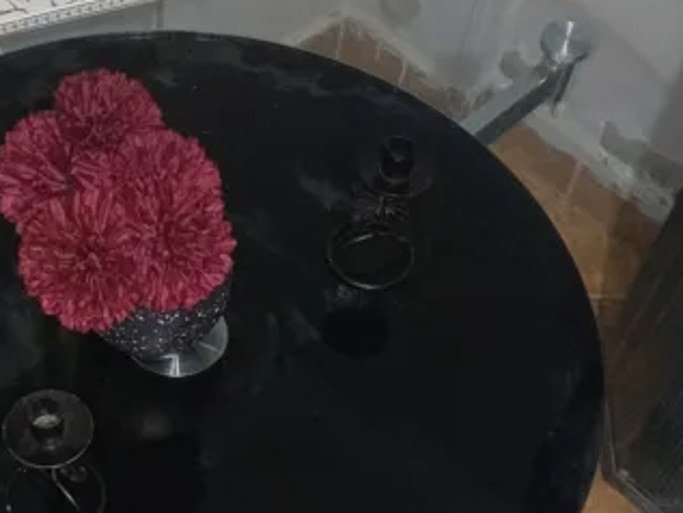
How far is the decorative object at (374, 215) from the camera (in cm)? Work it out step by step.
Edges: (417, 146), (346, 286)
Real size: about 12.8 cm
Size in the image = sqrt((417 - 346)^2 + (286 - 146)^2) = 157 px
Focal length: about 1270 px
Depth = focal length * real size / size in the image = 1270 * 12.8 / 157 = 103.5 cm
